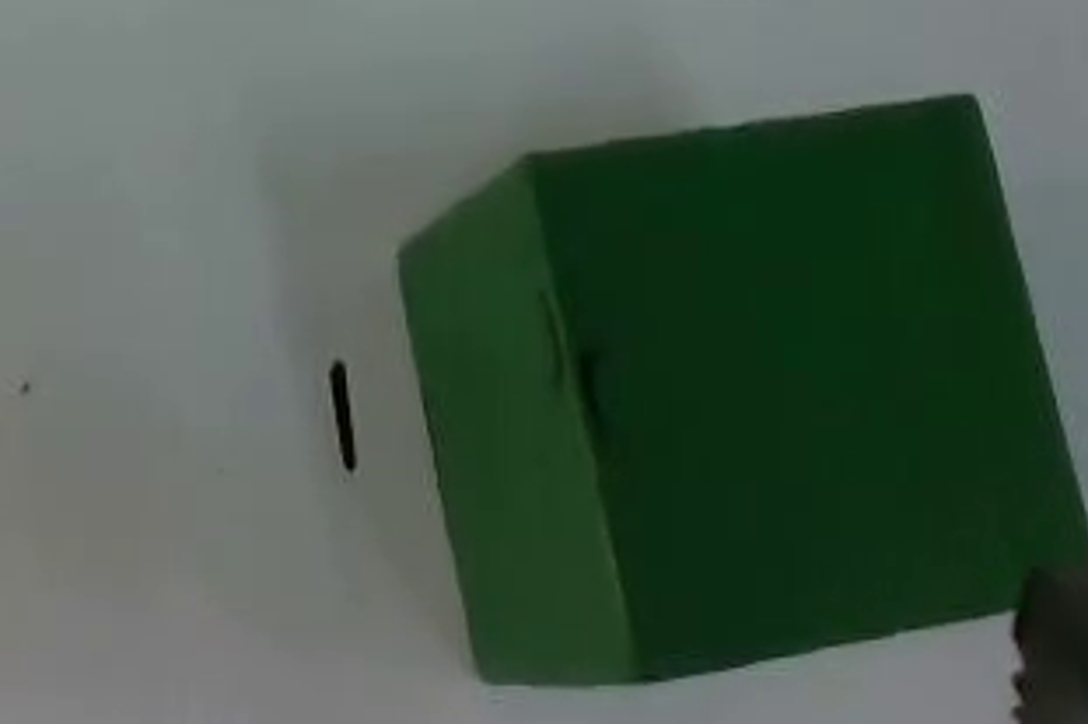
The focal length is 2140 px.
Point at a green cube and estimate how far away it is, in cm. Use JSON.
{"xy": [739, 403], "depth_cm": 19.9}
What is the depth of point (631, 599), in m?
0.19
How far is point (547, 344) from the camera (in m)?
0.20
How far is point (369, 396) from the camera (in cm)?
24.4
